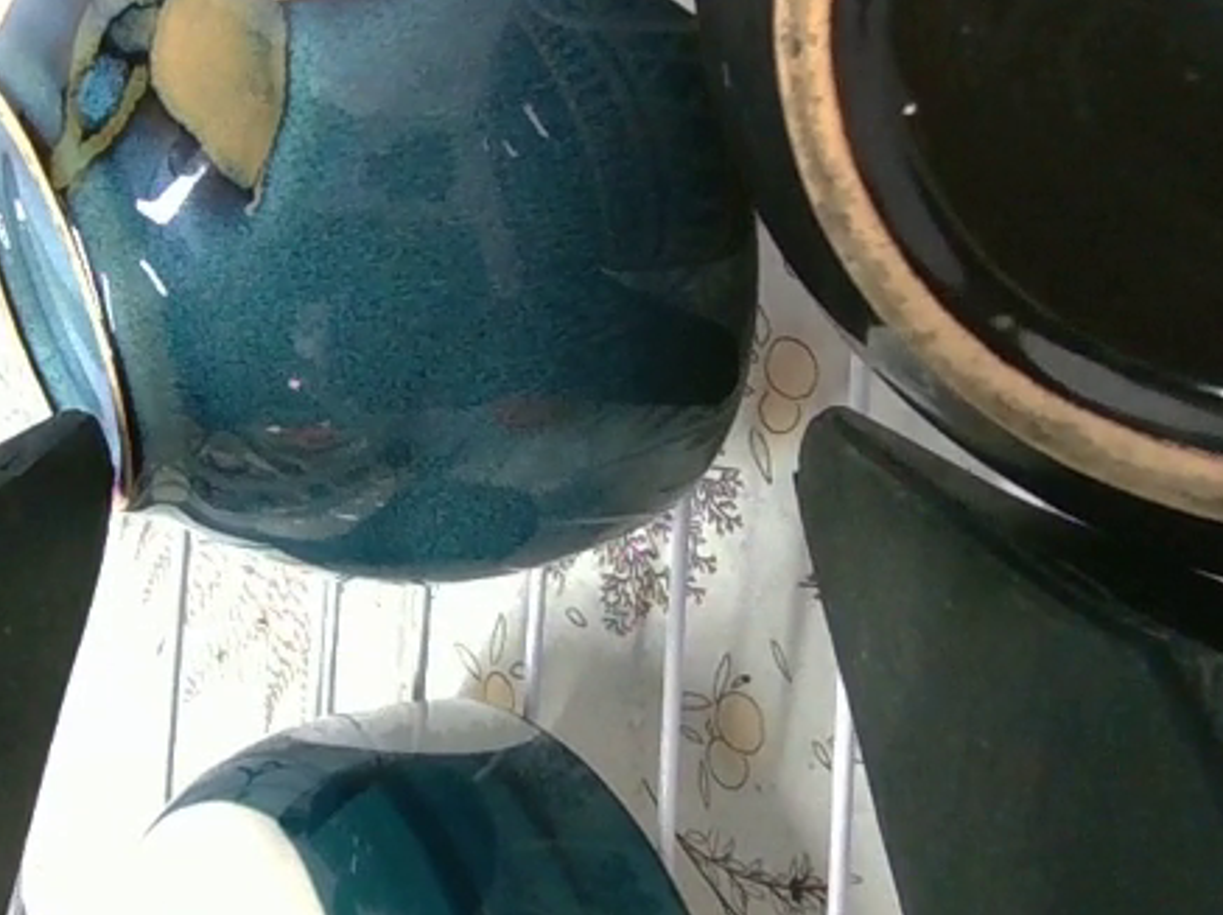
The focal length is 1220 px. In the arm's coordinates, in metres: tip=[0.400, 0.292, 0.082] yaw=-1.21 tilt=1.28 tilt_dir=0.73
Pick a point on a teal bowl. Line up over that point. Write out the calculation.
Teal bowl: at (362, 194)
Going straight down, the gripper lands at: (452, 433)
Offset right in the image ≈ 0.019 m (measured parallel to the ground, though from here the point appears left of the landing spot)
Offset up in the image ≈ 0.021 m
Image right, in the arm's axes = (cos(yaw), sin(yaw)) = (cos(-1.21), sin(-1.21)) = (0.353, -0.936)
Image up, in the arm's axes = (-sin(yaw), cos(yaw)) = (0.936, 0.353)
Move = offset right * image right + offset up * image up = 0.019 * (0.353, -0.936) + 0.021 * (0.936, 0.353) = (0.026, -0.010) m
New position = tip + move = (0.400, 0.292) + (0.026, -0.010) = (0.426, 0.282) m
Length of the move = sqrt(0.026^2 + (-0.010)^2) = 0.028 m
Lined up already (within 0.02 m)? 0.028 >= 0.02, so no
